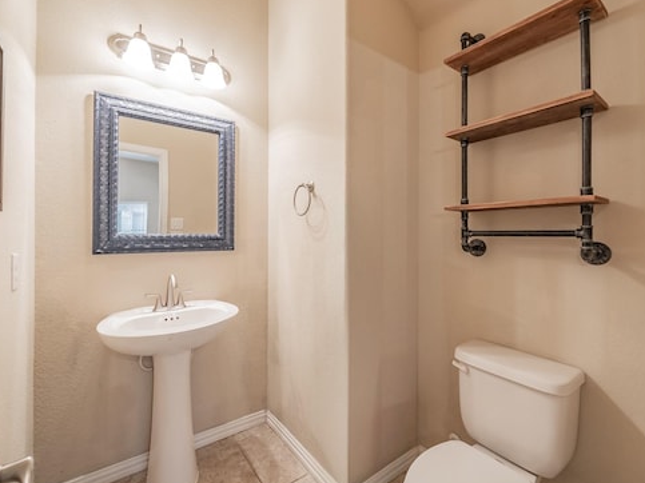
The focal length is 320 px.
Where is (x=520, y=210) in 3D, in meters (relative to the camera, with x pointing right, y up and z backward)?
(0.81, 0.13, -1.31)

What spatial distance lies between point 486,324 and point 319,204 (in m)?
0.93

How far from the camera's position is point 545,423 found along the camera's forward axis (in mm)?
1089

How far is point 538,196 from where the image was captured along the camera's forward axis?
1.27 m

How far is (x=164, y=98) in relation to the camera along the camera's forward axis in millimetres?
1642

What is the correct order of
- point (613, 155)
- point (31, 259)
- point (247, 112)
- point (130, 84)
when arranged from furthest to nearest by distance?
point (247, 112)
point (130, 84)
point (31, 259)
point (613, 155)

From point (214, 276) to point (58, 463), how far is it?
1030 millimetres

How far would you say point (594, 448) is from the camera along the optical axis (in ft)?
3.78

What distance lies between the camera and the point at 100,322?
57.4 inches

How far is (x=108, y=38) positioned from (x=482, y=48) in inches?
66.4

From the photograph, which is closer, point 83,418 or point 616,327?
point 616,327

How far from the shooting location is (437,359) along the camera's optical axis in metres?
1.62

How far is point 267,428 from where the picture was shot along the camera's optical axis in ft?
6.45

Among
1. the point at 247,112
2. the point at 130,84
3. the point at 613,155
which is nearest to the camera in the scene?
the point at 613,155

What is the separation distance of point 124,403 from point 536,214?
206cm

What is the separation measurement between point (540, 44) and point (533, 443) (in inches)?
58.4

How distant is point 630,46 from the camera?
3.43 ft

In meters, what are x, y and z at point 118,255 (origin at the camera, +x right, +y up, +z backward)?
(-0.99, -0.07, -1.54)

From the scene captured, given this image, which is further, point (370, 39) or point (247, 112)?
point (247, 112)

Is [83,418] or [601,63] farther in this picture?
[83,418]

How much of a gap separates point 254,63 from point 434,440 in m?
2.32

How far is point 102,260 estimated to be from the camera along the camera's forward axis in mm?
1511

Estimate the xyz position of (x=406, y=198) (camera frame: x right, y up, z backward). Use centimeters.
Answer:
(43, 22, -161)
